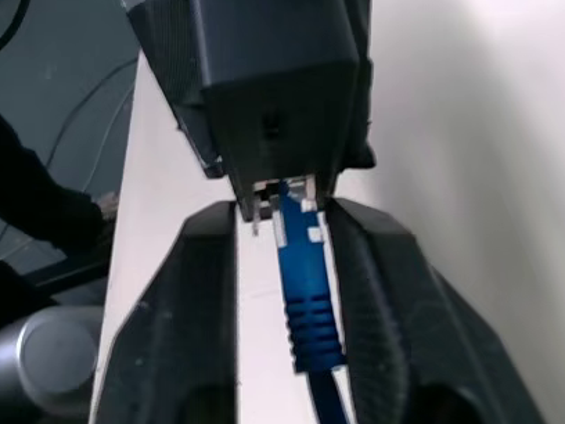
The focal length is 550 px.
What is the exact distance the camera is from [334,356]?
0.093 m

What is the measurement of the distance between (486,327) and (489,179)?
0.534 feet

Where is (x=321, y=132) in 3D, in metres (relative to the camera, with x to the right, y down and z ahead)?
(0.006, -0.012, 0.082)

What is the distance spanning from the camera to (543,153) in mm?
218

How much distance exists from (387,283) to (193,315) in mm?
25

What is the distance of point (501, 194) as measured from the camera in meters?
0.216

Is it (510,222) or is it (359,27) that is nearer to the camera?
(359,27)

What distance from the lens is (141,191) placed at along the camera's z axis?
273 millimetres

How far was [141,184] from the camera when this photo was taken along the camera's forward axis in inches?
10.85

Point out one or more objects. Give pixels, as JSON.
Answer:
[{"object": "blue Ethernet cable", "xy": [305, 286]}]

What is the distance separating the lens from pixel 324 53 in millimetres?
70

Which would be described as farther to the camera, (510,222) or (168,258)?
(510,222)

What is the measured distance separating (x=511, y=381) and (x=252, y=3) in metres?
0.055

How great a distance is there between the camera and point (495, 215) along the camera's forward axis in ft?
0.702

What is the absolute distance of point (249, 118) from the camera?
0.248ft

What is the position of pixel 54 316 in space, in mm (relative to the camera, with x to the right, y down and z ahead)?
(-172, 79, 405)

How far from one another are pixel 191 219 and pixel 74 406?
1.167ft
